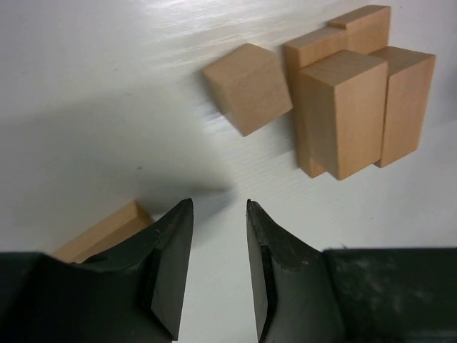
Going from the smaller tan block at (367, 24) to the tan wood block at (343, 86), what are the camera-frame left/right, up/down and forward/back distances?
left: 2 cm, down: 3 cm, back: 2 cm

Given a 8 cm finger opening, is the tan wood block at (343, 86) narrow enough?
yes

